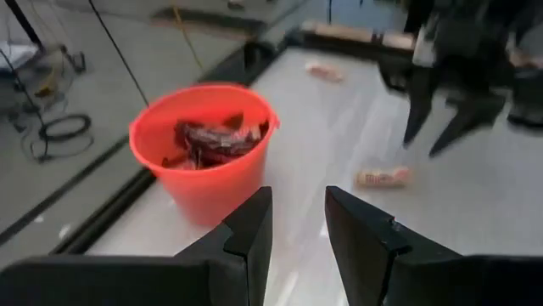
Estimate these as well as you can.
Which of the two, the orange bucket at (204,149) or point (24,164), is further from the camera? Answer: point (24,164)
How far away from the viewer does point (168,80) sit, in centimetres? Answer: 222.0 cm
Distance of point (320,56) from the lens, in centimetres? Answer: 65.7 cm
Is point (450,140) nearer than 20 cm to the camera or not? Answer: no
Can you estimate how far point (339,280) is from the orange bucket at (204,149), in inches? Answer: 8.1 in
